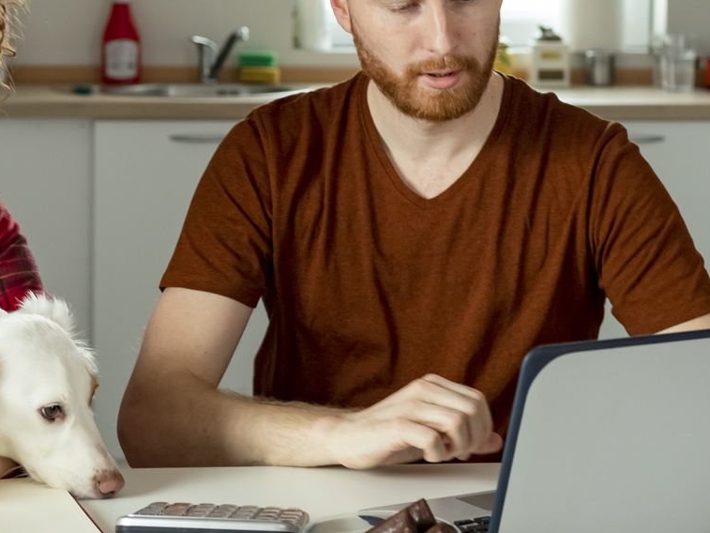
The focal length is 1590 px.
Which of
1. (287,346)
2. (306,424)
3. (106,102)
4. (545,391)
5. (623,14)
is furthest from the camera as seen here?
(623,14)

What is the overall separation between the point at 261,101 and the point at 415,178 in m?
1.82

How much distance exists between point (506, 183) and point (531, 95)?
4.7 inches

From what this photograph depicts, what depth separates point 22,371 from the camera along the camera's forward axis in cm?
132

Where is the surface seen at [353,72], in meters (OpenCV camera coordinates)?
(0.00, -0.49, 3.98)

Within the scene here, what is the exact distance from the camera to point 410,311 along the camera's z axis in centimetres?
173

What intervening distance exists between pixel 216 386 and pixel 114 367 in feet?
6.13

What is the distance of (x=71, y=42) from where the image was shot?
156 inches

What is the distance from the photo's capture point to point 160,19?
3.98 m

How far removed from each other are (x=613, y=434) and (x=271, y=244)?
0.68m

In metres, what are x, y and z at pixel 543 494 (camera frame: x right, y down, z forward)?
(0.13, 0.16, 1.13)

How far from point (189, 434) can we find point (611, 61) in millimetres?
2672

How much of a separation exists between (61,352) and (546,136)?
64cm

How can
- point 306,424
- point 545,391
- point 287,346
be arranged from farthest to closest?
point 287,346 > point 306,424 > point 545,391

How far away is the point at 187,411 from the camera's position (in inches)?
63.3

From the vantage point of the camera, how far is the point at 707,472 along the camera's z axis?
1.20 metres

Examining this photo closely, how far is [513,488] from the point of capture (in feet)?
3.66

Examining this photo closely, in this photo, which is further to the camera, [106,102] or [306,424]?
[106,102]

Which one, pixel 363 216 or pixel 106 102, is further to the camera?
pixel 106 102

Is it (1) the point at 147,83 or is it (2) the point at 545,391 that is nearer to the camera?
(2) the point at 545,391

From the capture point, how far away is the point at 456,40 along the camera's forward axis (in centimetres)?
164

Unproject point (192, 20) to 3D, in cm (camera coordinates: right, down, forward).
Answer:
(-41, -62, 399)

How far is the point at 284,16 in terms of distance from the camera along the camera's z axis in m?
4.00
